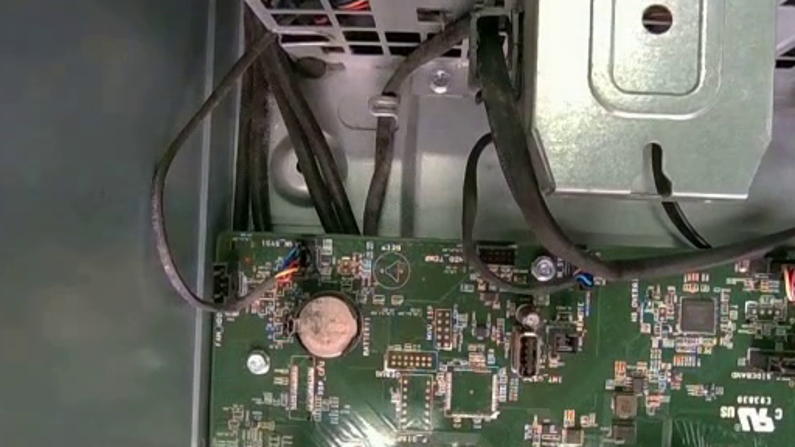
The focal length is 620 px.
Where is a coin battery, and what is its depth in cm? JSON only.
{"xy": [328, 325], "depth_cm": 20.1}
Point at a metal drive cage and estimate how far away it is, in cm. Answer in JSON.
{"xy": [643, 38], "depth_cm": 12.3}
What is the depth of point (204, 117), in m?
0.18
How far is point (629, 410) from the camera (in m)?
0.20
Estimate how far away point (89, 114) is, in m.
0.14
